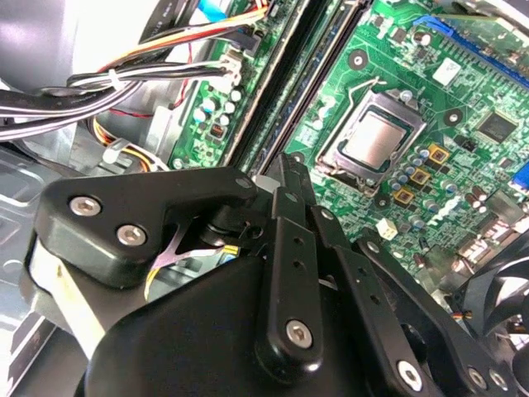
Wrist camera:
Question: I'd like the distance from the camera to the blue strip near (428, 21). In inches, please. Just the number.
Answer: 6.8

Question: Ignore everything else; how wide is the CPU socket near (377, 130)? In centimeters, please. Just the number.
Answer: 6.5

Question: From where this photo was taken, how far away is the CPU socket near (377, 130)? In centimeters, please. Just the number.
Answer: 21.3

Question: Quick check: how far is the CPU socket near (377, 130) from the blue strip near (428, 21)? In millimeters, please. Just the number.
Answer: 66

